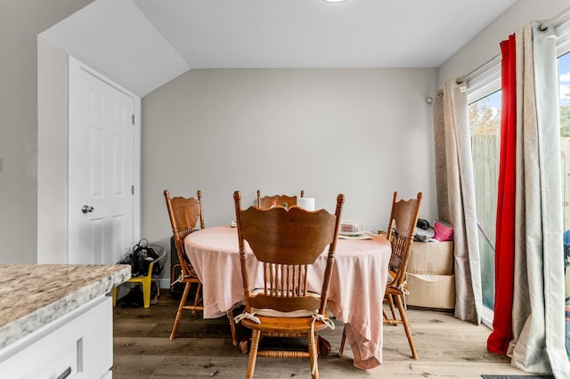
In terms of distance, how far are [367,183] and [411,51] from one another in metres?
1.38

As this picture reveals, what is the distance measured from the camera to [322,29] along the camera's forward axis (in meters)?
2.55

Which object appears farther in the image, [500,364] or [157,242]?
[157,242]

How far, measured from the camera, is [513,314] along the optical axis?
1.96 m

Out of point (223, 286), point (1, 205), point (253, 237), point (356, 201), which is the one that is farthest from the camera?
point (356, 201)

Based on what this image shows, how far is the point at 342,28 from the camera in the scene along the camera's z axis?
8.30 ft

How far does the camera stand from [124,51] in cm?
259

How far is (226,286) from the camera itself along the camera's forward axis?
65.9 inches

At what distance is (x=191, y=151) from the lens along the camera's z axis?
3.35 m

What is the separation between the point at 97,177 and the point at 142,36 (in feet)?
4.22

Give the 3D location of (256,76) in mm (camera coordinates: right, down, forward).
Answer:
(-323, -1266, 3350)

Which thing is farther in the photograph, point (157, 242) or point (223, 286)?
point (157, 242)

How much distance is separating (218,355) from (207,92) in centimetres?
262

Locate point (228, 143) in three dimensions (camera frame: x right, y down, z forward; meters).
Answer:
(-0.63, -0.51, 3.35)

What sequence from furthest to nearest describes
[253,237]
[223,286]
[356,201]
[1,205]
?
[356,201] > [1,205] > [223,286] > [253,237]

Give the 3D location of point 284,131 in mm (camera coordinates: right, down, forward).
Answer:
(-5, -648, 3336)

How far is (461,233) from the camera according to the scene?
103 inches

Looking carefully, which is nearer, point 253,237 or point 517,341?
point 253,237

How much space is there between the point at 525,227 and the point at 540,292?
0.39 metres

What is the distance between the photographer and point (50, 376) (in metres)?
0.49

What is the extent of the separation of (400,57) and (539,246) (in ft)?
7.03

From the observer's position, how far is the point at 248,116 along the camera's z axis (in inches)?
132

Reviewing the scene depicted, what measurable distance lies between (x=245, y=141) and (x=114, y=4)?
1643 mm
